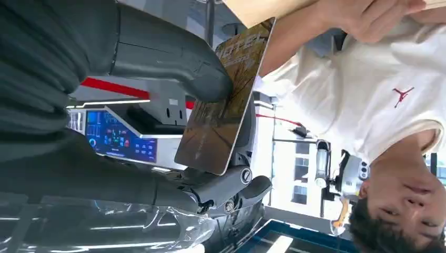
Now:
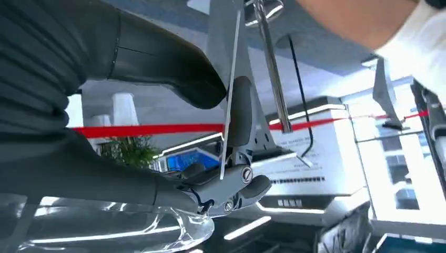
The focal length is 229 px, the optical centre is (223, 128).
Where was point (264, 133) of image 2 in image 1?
[179, 109]
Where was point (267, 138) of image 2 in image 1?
[181, 115]
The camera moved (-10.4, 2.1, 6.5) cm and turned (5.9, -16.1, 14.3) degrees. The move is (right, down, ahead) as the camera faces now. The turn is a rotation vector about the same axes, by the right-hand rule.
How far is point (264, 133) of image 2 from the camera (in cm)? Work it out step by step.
Same point in image 1: (179, 109)
Lens distortion: small
With the camera's turn undone = (179, 109) rotated by (-5.9, 16.1, -14.3) degrees = (243, 136)
Parallax in x = 243 - 264 = -21 px
Pixels from centre = 243 - 223 = 20 px
Depth = (focal length * move right - pixels from centre * move ahead) / parallax = (229 * (-10.4) - 20 * 6.5) / (-21) = (-2381.6 - 130) / (-21) = -2511.6 / (-21) = 119.6 cm
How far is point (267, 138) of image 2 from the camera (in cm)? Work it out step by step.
Same point in image 1: (181, 115)
Lens distortion: small
With the camera's turn undone = (181, 115) rotated by (-5.9, 16.1, -14.3) degrees = (246, 141)
Parallax in x = 246 - 267 = -21 px
Pixels from centre = 246 - 223 = 23 px
Depth = (focal length * move right - pixels from centre * move ahead) / parallax = (229 * (-10.4) - 23 * 6.5) / (-21) = (-2381.6 - 149.5) / (-21) = -2531.1 / (-21) = 120.5 cm
